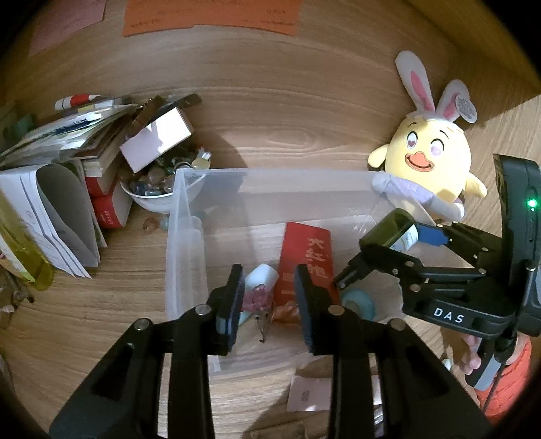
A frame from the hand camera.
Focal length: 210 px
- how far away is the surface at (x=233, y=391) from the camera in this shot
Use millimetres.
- Looks like 117 mm.
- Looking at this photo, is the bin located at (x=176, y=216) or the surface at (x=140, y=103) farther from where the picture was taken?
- The surface at (x=140, y=103) is further.
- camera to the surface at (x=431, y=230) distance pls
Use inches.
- The surface at (x=431, y=230) sits about 6.1 in away.
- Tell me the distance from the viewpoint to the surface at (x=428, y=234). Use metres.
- Approximately 0.158 m.
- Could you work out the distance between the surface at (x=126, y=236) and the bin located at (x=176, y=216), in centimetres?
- Roughly 12.7 cm in a straight line.
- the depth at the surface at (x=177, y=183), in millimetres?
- The surface at (x=177, y=183) sits about 154 mm away.
